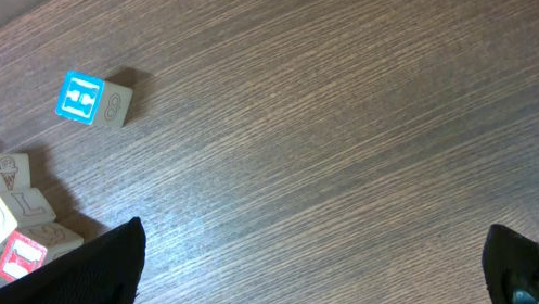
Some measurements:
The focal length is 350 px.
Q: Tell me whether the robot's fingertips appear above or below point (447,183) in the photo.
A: Below
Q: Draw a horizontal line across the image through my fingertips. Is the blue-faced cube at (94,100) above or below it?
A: Above
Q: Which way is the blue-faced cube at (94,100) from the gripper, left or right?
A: Left
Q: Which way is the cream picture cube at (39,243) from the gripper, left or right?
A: Left
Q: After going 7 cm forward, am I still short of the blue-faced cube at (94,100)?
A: Yes
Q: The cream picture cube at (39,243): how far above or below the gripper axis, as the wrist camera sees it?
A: 9.9 cm down
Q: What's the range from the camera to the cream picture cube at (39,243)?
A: ~22.3 cm
